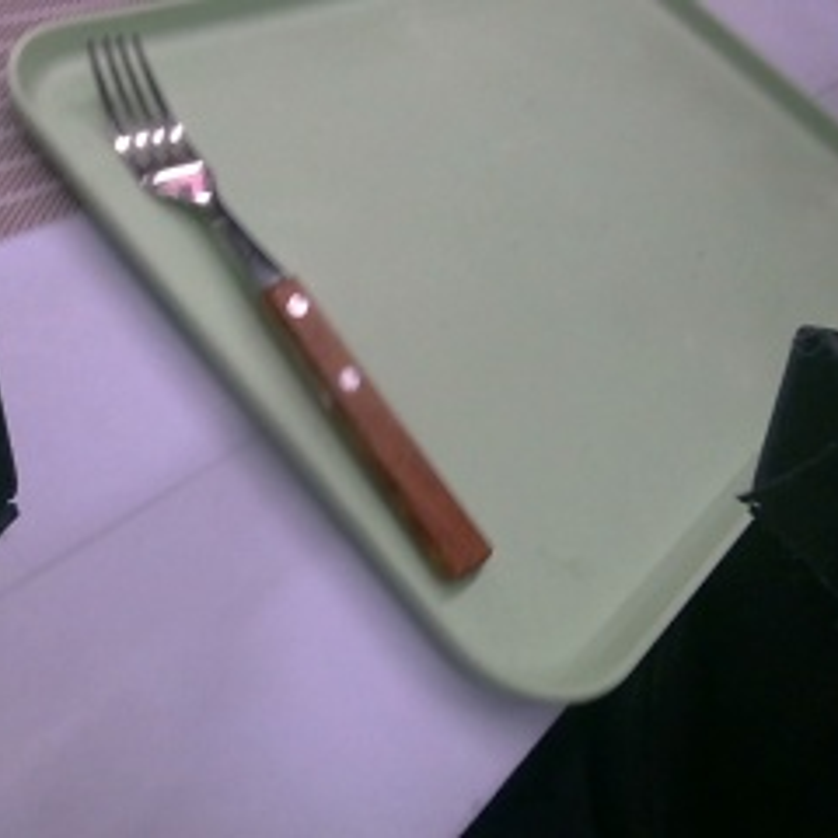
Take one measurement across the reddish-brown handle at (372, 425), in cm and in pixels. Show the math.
True span ≈ 9.9 cm
Edge pixels: (274, 284), (473, 571)
Span in the image = √((473 - 274)² + (571 - 284)²) = 349 px
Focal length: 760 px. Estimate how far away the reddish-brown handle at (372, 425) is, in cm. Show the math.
Depth = focal length · true span / span in the image = 760 · 9.9 / 349 = 21.6 cm
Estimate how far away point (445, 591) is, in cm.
20.1
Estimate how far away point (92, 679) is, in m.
0.167
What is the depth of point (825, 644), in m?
0.233
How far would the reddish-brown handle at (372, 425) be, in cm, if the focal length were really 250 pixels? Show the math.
Depth = focal length · true span / span in the image = 250 · 9.9 / 349 = 7.1 cm
